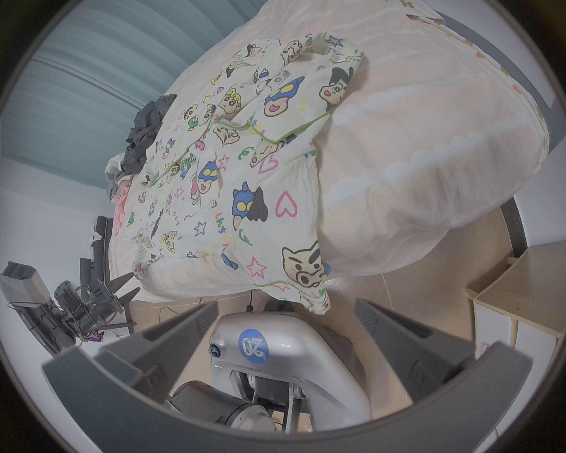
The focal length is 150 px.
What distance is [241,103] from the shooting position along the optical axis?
0.655 feet

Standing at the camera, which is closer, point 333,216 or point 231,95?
point 333,216

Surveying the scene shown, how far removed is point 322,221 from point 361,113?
0.379ft

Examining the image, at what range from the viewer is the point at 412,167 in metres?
0.104

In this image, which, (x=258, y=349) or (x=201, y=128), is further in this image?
(x=258, y=349)

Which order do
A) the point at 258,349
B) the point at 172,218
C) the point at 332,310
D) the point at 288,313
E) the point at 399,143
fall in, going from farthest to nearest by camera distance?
the point at 332,310
the point at 288,313
the point at 258,349
the point at 172,218
the point at 399,143

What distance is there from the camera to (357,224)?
0.129 m

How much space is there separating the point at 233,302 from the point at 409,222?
2.549ft

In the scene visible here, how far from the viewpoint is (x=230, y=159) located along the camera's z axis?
0.179 metres

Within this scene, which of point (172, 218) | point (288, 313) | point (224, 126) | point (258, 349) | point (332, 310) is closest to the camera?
point (224, 126)

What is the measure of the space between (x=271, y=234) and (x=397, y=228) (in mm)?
119

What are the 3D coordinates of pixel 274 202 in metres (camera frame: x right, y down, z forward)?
(-0.008, -0.022, 0.136)

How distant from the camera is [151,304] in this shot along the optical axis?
3.513 ft

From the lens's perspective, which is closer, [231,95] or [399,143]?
[399,143]

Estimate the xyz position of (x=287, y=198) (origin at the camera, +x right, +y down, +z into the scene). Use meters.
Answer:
(0.004, -0.024, 0.133)

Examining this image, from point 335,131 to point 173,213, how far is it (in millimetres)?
264

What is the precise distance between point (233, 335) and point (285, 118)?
1.620 feet

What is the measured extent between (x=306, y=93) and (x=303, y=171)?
0.085 metres

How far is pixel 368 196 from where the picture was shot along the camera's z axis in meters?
0.120

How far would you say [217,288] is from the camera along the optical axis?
0.253m

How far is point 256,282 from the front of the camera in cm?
17.9

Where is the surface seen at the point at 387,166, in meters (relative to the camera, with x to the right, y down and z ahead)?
(0.092, -0.053, 0.112)

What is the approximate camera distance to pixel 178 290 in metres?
0.286
